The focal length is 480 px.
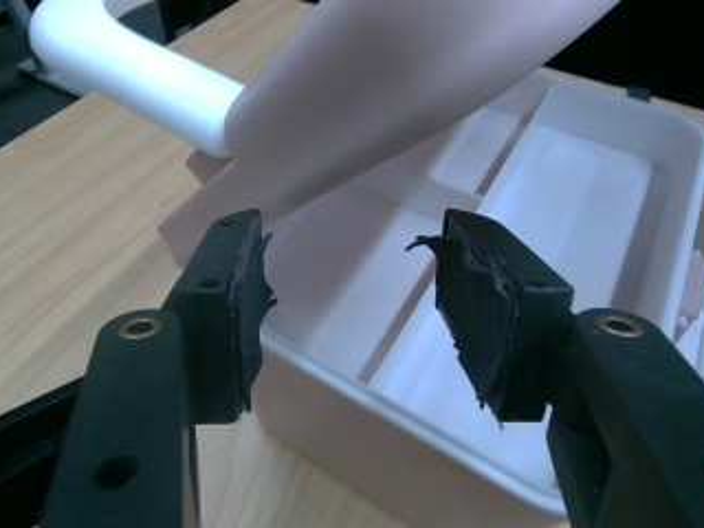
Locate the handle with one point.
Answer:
(130, 75)

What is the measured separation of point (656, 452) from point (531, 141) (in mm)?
246

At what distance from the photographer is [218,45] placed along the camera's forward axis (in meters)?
0.550

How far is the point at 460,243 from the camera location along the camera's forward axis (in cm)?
10.1

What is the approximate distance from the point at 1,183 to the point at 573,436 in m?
0.469

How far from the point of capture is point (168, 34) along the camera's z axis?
5.105 ft

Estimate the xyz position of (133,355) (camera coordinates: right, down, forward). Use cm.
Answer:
(-3.2, 1.3, 6.7)

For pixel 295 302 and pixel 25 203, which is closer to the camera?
pixel 295 302

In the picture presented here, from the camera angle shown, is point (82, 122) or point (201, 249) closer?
point (201, 249)

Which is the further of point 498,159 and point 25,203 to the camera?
point 25,203

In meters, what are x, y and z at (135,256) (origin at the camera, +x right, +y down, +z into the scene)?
(-0.162, -0.006, 0.345)

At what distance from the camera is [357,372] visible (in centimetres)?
18.2

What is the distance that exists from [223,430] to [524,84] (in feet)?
0.856

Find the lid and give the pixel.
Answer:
(392, 89)

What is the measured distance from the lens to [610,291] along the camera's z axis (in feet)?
0.703

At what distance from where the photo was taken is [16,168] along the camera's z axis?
0.402m

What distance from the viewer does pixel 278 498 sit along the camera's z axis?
9.72 inches

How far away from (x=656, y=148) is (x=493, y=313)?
9.11 inches

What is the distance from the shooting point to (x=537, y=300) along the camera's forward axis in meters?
0.080
